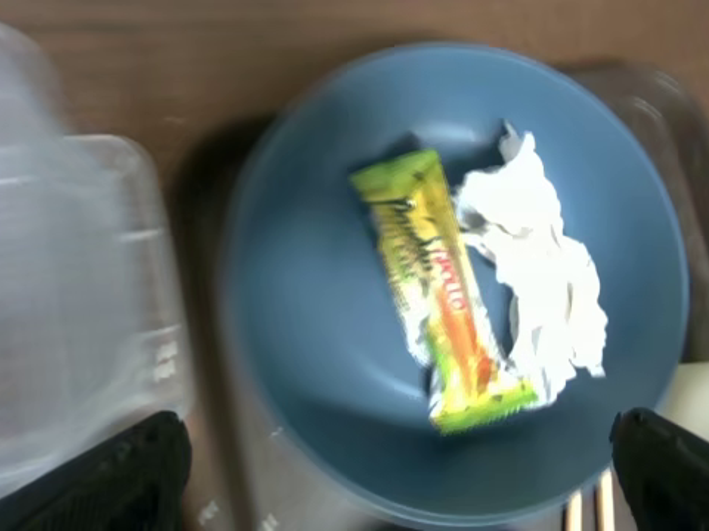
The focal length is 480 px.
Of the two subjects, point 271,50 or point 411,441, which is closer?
point 411,441

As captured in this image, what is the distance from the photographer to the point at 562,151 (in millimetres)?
223

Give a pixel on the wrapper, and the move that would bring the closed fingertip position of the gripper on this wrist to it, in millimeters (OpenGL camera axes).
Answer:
(442,295), offset (32, 20, -120)

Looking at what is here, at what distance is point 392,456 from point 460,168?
0.142 meters

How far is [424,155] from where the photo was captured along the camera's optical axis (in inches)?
8.76

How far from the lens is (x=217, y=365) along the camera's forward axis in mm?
224

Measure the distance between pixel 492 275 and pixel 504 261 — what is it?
0.015m

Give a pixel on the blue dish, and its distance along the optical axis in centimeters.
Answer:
[305,266], 22.4 centimeters

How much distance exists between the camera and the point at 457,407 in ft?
0.703

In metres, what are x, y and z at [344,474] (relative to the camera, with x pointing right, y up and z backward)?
(-0.003, -0.080, -0.185)

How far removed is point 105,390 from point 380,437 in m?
0.119

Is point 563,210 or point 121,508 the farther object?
point 563,210

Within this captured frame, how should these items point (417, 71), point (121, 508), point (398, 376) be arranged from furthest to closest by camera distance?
point (398, 376) > point (417, 71) > point (121, 508)

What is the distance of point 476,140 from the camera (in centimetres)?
23.4

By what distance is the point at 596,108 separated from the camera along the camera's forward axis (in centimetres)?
20.6

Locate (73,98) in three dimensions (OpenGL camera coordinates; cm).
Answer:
(-13.1, 7.8, -23.5)

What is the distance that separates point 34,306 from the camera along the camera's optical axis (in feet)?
0.703

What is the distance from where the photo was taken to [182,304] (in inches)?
8.75

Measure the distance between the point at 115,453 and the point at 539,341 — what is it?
0.609ft
